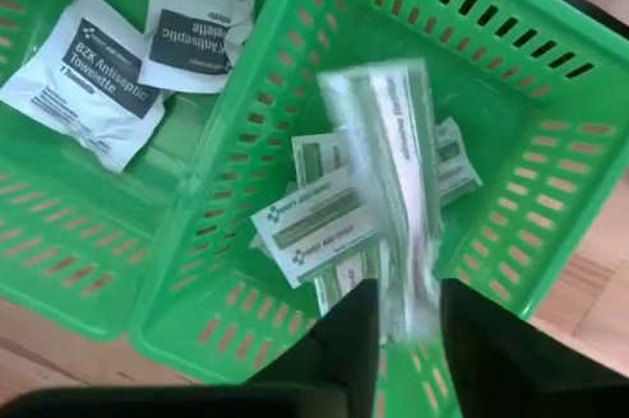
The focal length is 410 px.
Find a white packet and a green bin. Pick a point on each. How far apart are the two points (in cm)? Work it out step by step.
White packet: at (74, 88), depth ≈ 16.3 cm
Green bin: at (116, 252), depth ≈ 16.3 cm
Difference in the image plane ≈ 6.8 cm
Depth difference = 16.3 - 16.3 = 0.0 cm
Straight-line distance = √(difference in the image plane² + depth difference²) = √(6.8² + 0.0²) = 6.8 cm
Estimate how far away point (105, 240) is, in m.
0.166
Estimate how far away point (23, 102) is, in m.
0.160
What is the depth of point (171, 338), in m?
0.137
